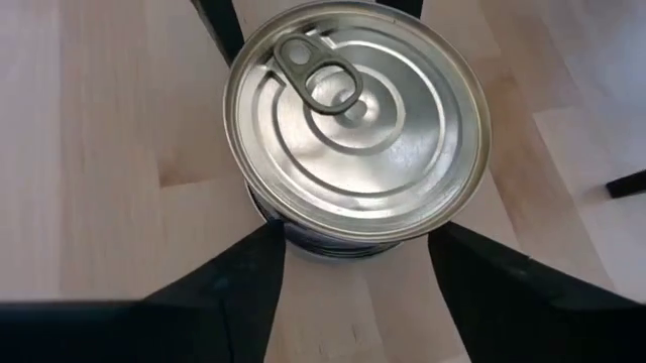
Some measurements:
Operator: If I want the fingers aimed exactly at the can, how do I shift them without going forward?
Options: right: 0.0 inches, down: 1.4 inches | right: 0.0 inches, up: 1.4 inches
Robot: right: 0.0 inches, up: 1.4 inches
Operator: How far to go forward till I'm level with the can?
Robot: 0.6 inches
